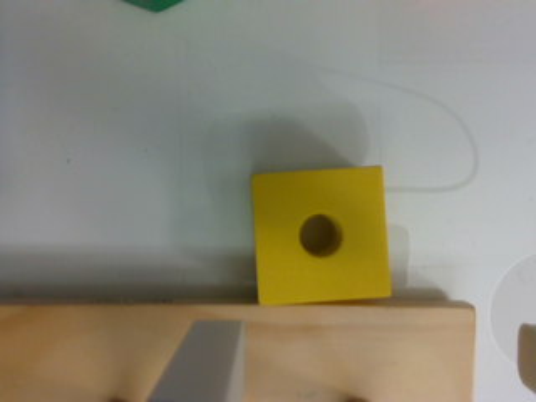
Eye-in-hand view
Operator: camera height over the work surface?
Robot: 22.2 cm
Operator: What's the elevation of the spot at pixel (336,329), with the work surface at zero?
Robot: 2.0 cm
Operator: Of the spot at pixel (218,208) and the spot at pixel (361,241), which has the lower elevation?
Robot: the spot at pixel (218,208)
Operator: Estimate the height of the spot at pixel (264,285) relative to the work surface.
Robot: 3.0 cm
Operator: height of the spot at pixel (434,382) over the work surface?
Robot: 1.8 cm
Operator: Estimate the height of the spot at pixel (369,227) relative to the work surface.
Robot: 3.0 cm
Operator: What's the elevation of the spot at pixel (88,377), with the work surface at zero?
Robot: 1.8 cm
